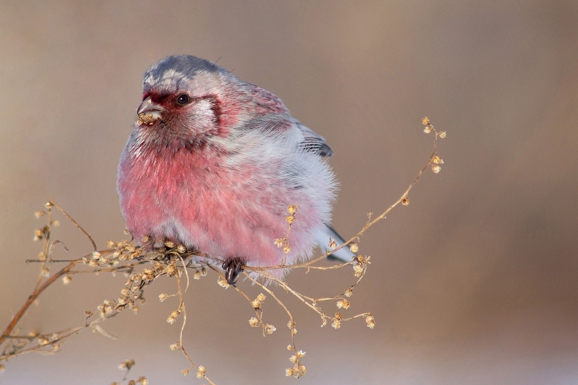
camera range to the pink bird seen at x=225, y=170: 18 centimetres
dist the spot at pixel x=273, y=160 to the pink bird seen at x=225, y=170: 2 centimetres
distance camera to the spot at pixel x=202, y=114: 19 centimetres
